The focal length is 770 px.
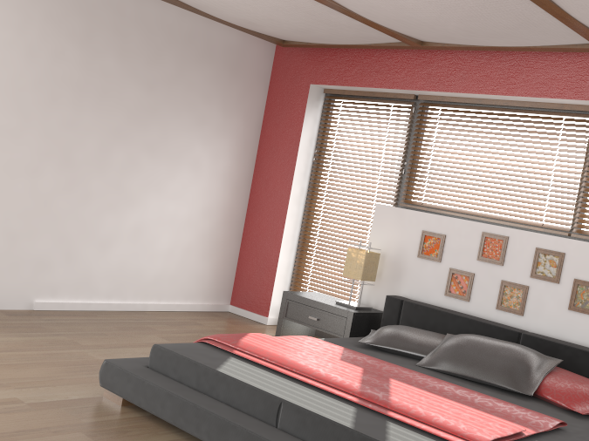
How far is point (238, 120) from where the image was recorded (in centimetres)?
677

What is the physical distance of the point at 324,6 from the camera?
4934 millimetres

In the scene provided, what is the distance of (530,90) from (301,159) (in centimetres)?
216

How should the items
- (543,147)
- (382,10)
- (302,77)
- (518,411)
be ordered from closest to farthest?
(518,411)
(382,10)
(543,147)
(302,77)

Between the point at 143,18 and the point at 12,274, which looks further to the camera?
the point at 143,18

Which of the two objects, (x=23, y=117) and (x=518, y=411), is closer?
(x=518, y=411)

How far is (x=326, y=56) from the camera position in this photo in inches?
257

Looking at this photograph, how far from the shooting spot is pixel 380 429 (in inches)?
121

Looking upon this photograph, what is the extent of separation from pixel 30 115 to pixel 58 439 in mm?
2854

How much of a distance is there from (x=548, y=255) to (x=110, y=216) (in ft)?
10.6

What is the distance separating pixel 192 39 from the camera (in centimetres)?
629

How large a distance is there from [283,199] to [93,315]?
187cm

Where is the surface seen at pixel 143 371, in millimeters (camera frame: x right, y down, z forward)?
(-733, 737, 3786)

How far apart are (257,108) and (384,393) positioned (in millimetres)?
3954

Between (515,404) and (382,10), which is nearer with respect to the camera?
(515,404)

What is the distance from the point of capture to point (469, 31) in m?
4.66

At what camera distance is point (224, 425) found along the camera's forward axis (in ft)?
10.7

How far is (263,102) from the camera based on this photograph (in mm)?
6942

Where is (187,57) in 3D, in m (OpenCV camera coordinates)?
(-0.86, -1.31, 6.28)

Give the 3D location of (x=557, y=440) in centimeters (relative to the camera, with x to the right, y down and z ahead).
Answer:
(116, 97, 335)

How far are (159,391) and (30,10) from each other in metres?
3.02

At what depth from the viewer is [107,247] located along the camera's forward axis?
19.8 ft

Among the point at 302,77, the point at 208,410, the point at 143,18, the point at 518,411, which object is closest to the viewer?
the point at 208,410
